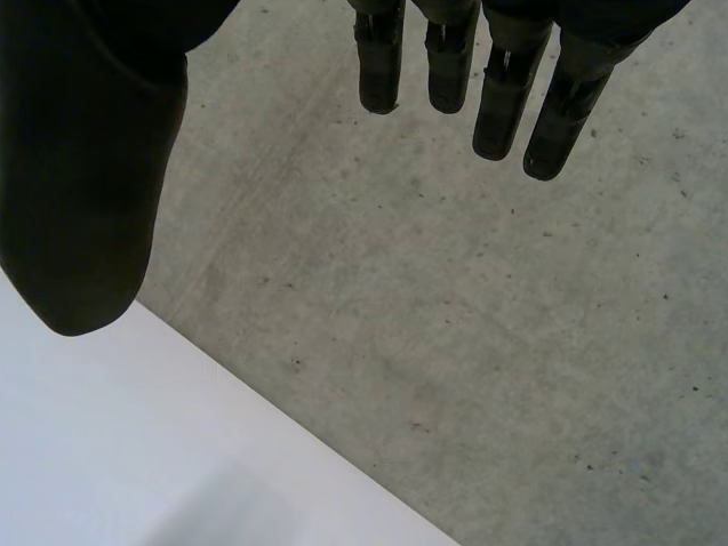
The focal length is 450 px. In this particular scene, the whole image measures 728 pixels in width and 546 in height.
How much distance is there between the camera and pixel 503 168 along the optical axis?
2.092 feet

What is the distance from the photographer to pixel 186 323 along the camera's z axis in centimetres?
71.7

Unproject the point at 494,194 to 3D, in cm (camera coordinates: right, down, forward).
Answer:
(18.6, -11.2, 64.2)

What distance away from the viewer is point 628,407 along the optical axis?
634mm

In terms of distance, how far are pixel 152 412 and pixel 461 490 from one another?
1.476 ft

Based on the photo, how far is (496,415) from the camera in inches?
25.96

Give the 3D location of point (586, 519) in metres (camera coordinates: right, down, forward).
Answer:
(0.322, 0.357, 0.651)

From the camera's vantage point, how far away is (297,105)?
675mm

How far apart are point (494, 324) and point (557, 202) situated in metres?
0.193

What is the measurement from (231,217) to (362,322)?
10.27 inches

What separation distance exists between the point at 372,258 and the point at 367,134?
0.603ft

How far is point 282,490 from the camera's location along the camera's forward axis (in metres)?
0.550

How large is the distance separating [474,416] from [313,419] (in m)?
0.243

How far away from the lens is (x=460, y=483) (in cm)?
67.2

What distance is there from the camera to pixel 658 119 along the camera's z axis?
597 mm

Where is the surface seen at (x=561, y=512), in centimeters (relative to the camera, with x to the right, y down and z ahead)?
(28.8, 34.9, 65.5)

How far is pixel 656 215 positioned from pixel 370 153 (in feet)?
1.325

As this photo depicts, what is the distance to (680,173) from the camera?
600 millimetres
